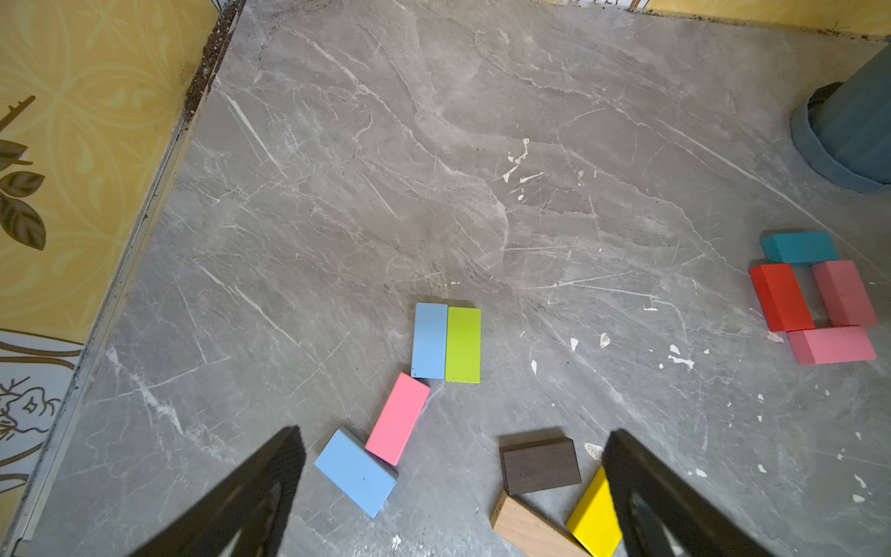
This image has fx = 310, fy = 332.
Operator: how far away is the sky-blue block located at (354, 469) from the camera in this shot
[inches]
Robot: roughly 9.5 in
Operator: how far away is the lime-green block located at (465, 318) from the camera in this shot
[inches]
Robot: roughly 11.0 in
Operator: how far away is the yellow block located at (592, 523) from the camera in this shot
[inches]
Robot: roughly 9.3 in
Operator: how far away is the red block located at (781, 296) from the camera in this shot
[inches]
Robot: roughly 11.8 in
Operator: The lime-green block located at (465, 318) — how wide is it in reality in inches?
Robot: roughly 1.2 in
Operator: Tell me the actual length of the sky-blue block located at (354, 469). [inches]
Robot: roughly 2.3 in
